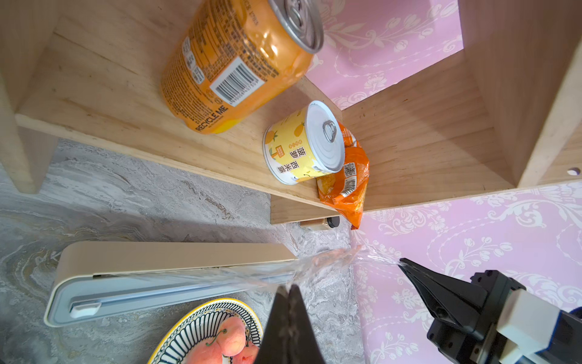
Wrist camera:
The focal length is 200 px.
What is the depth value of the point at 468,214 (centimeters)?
roughly 62.4 cm
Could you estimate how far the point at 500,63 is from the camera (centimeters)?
roughly 19.4 cm
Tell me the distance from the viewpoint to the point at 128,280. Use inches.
roughly 9.2 in
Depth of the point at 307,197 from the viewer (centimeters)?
roughly 27.7 cm
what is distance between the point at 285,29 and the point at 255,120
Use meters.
roughly 0.139 m
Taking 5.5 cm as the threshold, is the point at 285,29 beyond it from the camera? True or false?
true
